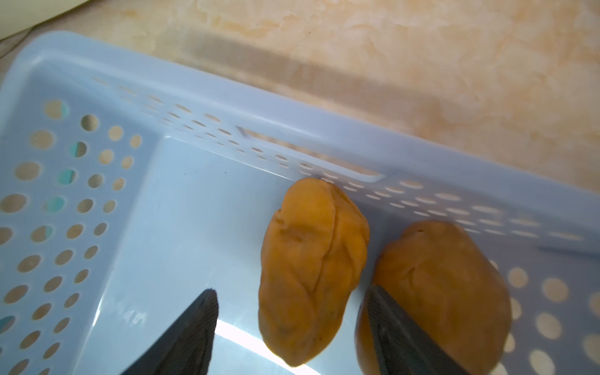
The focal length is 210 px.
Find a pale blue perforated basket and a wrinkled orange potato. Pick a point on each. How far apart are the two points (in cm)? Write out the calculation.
Pale blue perforated basket: at (147, 180), depth ≈ 15.5 cm
Wrinkled orange potato: at (313, 255), depth ≈ 10.0 cm
Offset across the image ≈ 12.2 cm
Depth offset = 15.5 - 10.0 = 5.5 cm
Distance = sqrt(offset across the image^2 + depth offset^2) = sqrt(12.2^2 + 5.5^2) = 13.4 cm
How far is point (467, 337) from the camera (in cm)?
9.1
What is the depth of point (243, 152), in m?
0.137
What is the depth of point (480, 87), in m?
0.156
